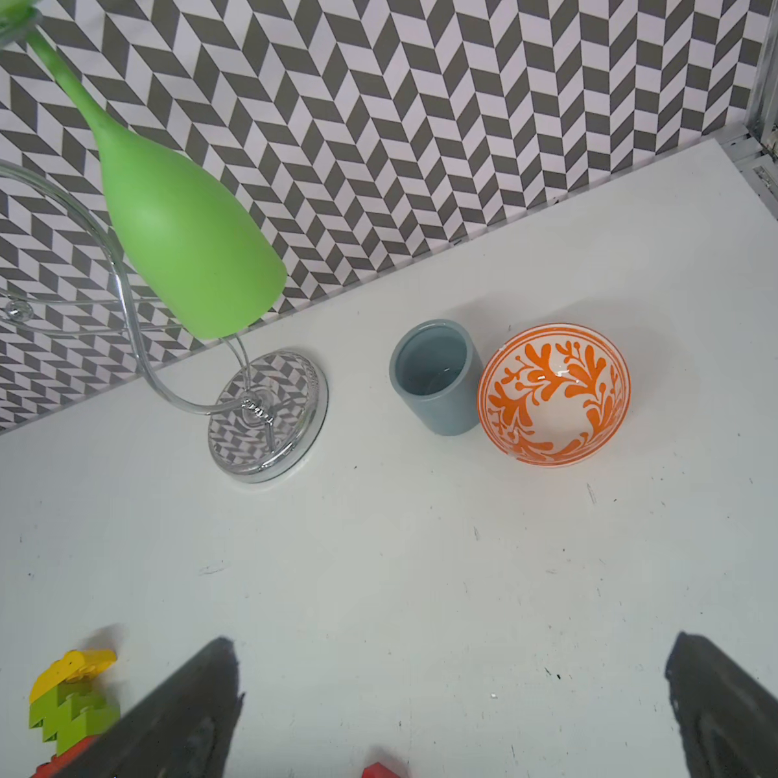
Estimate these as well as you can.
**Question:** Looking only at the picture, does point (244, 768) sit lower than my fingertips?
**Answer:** yes

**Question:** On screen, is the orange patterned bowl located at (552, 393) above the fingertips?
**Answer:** yes

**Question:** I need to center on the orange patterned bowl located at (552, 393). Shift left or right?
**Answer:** right

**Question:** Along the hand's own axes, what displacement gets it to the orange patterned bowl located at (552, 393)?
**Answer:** 10.0 cm right, 6.5 cm down and 25.8 cm forward

